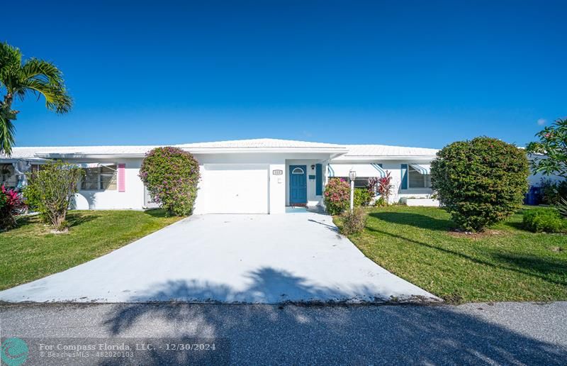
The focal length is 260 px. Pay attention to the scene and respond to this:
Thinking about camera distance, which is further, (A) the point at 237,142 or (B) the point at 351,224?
(A) the point at 237,142

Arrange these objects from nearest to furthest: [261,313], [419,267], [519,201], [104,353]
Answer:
1. [104,353]
2. [261,313]
3. [419,267]
4. [519,201]

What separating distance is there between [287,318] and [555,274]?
594cm

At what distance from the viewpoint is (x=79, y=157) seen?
1541 cm

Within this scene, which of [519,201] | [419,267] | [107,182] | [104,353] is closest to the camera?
[104,353]

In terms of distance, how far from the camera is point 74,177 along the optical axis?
413 inches

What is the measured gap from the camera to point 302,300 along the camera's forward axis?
14.3 ft

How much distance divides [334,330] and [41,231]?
466 inches

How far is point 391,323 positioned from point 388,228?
7007 mm

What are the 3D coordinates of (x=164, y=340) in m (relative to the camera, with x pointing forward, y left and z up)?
(3.26, 1.52, -1.99)

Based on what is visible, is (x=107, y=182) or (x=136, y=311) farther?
(x=107, y=182)

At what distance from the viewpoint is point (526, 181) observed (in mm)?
8516

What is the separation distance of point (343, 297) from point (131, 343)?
3178 millimetres

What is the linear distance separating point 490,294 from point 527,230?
26.2 feet

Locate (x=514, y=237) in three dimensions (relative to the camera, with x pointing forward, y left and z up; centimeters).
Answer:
(875, -785, -185)

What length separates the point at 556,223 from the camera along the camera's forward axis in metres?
9.39

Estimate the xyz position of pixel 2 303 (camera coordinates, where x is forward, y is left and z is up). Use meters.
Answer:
(4.23, 4.62, -1.98)

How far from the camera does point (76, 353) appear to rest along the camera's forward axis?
309 centimetres

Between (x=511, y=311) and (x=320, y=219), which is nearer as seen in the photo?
(x=511, y=311)

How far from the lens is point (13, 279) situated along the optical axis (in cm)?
526

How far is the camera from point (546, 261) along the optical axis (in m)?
6.28

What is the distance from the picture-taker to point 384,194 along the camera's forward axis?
1773 cm

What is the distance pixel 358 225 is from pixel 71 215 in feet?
47.0
